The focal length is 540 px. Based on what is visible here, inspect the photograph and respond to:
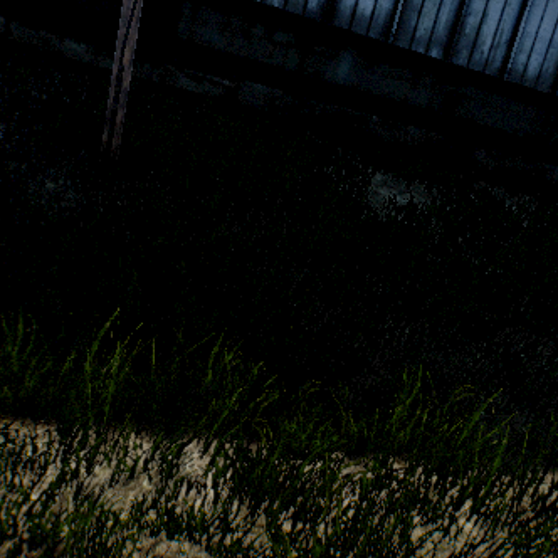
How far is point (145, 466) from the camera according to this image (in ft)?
12.4

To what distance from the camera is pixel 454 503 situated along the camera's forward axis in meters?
3.91

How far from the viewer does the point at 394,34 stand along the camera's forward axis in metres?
10.9

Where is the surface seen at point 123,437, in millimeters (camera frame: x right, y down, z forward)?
(-1000, 1015, 3821)

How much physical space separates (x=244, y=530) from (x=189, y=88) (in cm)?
934

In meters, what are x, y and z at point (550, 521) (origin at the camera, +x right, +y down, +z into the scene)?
(2.03, 1.77, 4.06)

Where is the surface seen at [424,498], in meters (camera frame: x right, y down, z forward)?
(1.08, 1.56, 4.04)

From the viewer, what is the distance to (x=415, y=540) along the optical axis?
3924mm

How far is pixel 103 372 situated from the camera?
3.95 metres

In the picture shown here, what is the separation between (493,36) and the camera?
11152 millimetres

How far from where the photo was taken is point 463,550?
13.0 feet

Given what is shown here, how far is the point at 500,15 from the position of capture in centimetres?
1100

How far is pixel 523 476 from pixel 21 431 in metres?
3.60

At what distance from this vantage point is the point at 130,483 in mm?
3767
